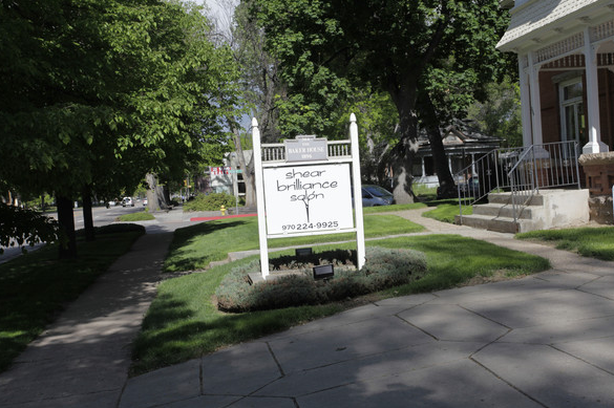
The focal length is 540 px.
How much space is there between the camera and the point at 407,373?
4.05 meters

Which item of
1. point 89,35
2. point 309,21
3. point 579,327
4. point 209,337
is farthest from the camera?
point 309,21

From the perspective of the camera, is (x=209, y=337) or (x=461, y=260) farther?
(x=461, y=260)

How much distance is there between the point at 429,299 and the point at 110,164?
7130 millimetres

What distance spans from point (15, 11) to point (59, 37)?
0.73 meters

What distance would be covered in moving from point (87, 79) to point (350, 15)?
48.2ft

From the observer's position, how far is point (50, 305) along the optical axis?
8959 mm

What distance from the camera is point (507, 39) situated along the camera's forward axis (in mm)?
14153

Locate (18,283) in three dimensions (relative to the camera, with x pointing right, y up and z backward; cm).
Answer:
(-620, -171, -1176)

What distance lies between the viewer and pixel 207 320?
6.67 metres

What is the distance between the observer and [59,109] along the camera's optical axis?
7.07m

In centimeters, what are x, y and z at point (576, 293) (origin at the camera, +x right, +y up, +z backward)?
(291, -96, -576)

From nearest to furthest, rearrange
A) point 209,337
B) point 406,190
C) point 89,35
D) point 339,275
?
point 209,337 < point 339,275 < point 89,35 < point 406,190

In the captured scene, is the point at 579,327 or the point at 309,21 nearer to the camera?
the point at 579,327

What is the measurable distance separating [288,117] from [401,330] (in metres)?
16.8

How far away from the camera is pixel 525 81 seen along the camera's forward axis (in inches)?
558

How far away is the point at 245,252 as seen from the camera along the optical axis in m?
12.9

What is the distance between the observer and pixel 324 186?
314 inches

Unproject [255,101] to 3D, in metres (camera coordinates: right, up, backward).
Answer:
(-3.60, 7.22, -37.93)

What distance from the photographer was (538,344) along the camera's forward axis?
14.1ft

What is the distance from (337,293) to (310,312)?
2.38ft

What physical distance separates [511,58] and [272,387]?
66.9 ft
